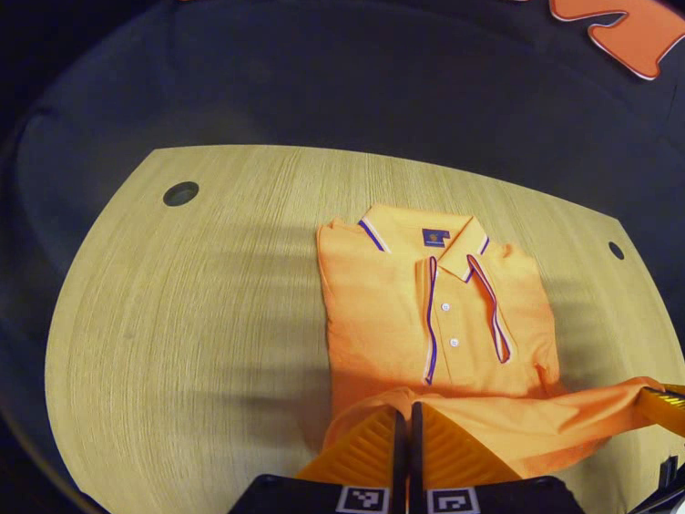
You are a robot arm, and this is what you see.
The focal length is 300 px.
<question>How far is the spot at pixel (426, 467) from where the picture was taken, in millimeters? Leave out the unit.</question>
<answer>76</answer>
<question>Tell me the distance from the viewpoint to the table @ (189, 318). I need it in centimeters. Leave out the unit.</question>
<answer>26.9</answer>
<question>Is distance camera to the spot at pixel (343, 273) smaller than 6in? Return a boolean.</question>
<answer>False</answer>
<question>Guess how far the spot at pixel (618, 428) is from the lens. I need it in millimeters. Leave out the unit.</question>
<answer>115</answer>
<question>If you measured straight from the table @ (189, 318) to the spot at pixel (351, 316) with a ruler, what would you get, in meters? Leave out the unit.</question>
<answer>0.170</answer>
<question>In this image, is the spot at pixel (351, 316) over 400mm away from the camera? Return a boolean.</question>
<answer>False</answer>
